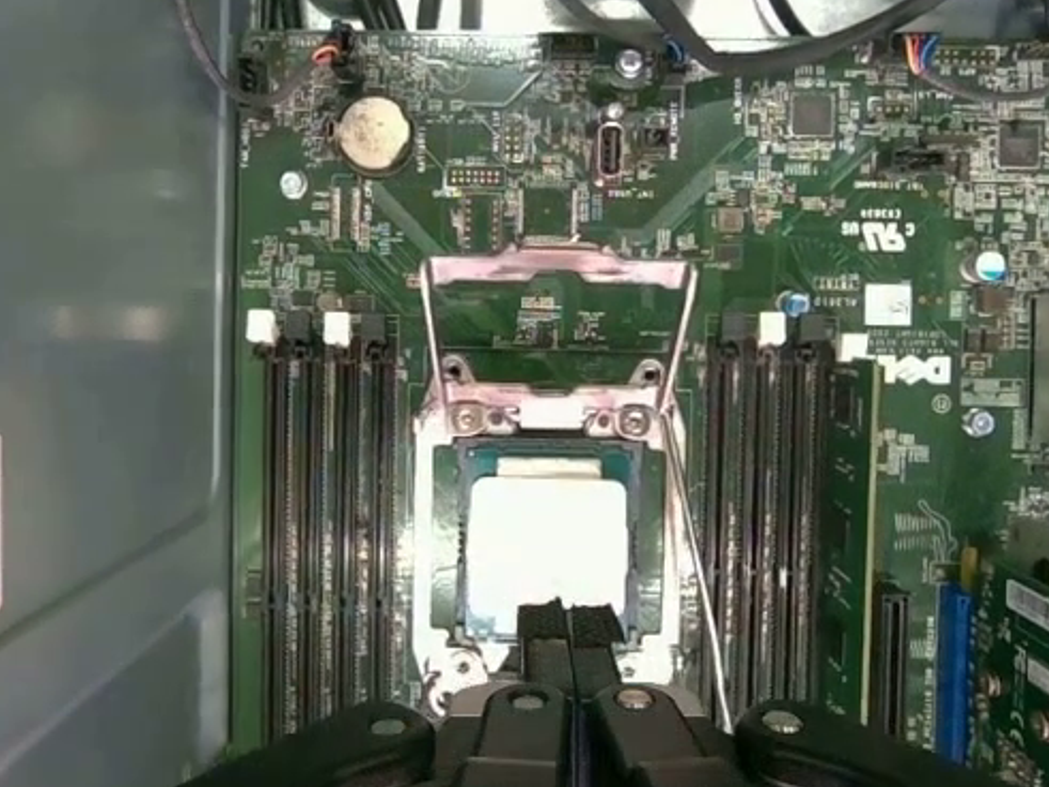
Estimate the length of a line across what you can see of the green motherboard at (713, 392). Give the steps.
Actual size ≈ 22.8 cm
Opposite edges: (235, 390), (1034, 395)
Size in pixels = √((1034 - 235)² + (395 - 390)²) = 799 px
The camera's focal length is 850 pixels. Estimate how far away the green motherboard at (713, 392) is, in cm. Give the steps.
Distance = focal length × actual size / size in pixels = 850 × 22.8 / 799 = 24.3 cm
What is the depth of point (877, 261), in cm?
23.9
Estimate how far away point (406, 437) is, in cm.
24.2
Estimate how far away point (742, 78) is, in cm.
23.9
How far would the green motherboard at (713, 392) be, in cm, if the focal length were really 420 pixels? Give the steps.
Distance = focal length × actual size / size in pixels = 420 × 22.8 / 799 = 12.0 cm
